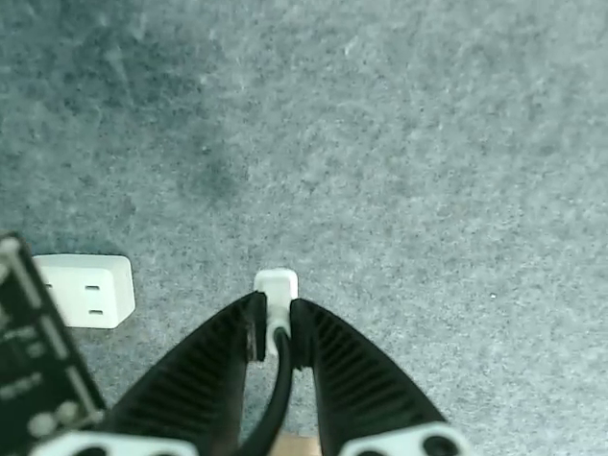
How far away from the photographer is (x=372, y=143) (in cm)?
19.3

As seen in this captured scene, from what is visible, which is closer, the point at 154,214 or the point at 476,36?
the point at 476,36

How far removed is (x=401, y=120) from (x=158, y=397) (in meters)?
0.150

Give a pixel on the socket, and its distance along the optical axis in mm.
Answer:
(85, 289), 194 mm

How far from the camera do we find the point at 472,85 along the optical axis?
18.7 cm

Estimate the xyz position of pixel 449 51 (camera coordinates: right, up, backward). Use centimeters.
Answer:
(6.2, 7.5, -18.3)

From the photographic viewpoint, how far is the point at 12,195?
202 mm

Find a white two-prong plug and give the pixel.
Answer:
(276,285)

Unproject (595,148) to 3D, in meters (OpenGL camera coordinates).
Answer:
(0.132, 0.036, -0.194)

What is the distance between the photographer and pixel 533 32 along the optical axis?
0.181m

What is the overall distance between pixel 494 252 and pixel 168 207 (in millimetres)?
156

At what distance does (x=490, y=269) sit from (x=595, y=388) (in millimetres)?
94

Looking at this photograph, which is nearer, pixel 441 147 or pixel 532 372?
pixel 441 147

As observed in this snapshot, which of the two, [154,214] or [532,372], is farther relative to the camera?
[532,372]

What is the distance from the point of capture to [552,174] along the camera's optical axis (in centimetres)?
19.7

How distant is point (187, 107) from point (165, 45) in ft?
0.084

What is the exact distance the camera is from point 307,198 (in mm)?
200

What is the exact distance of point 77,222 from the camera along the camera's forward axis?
0.205 metres

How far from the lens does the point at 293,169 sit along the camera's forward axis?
197 millimetres
